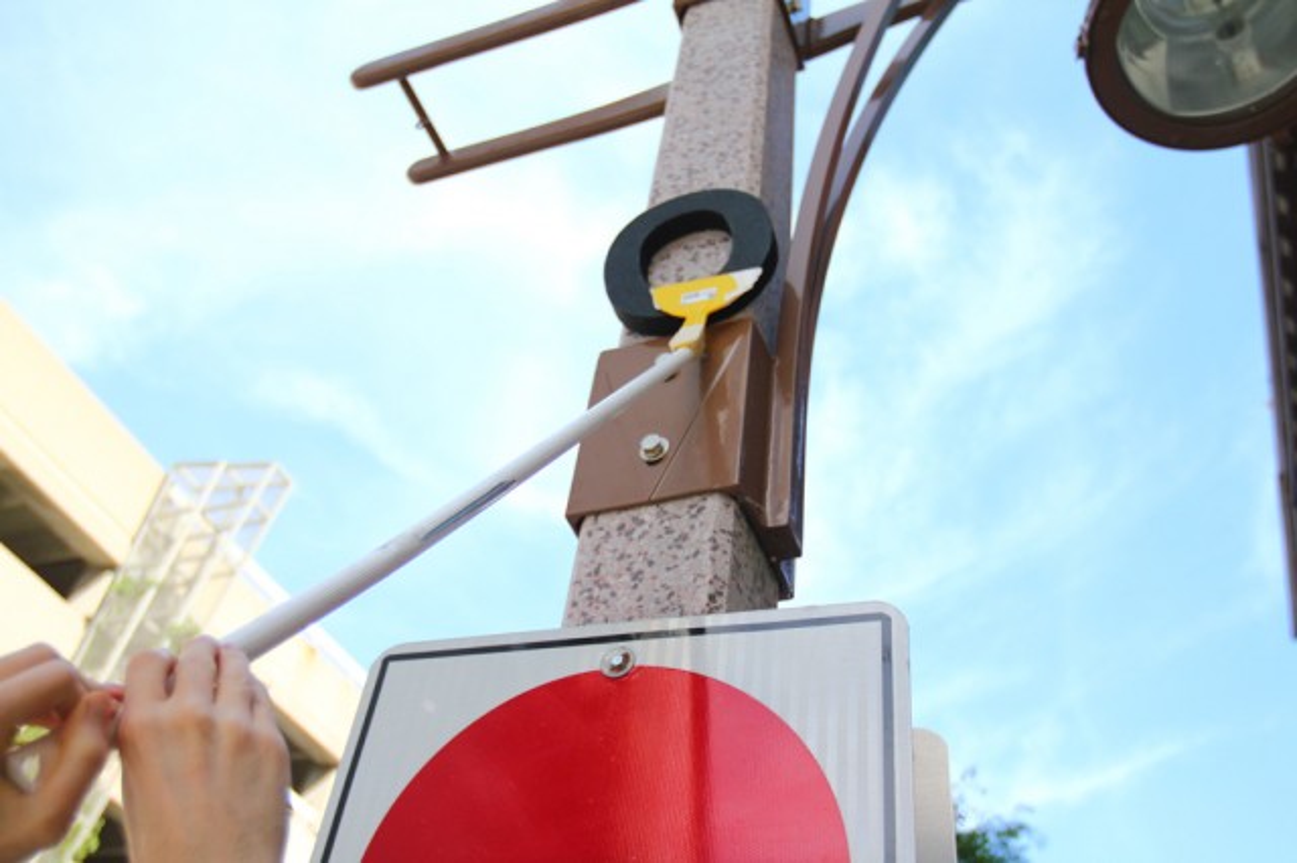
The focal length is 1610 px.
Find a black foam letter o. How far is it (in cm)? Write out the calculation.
Location: (679, 225)
Edges: (608, 290), (769, 213)
Span in pixels = sqrt((769 - 608)**2 + (290 - 213)**2) = 178 px
Physical span ~ 22.4 cm
Distance from the camera = focal length * physical span / span in pixels = 1610 * 22.4 / 178 = 202.6 cm
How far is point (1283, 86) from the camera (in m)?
2.318
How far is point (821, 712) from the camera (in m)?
1.288
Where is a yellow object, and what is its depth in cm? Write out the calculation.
Location: (702, 302)
Edges: (671, 337), (760, 268)
Span in pixels = sqrt((760 - 671)**2 + (337 - 268)**2) = 113 px
Physical span ~ 13.3 cm
Distance from the camera = focal length * physical span / span in pixels = 1610 * 13.3 / 113 = 189.5 cm
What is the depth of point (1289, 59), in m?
2.325
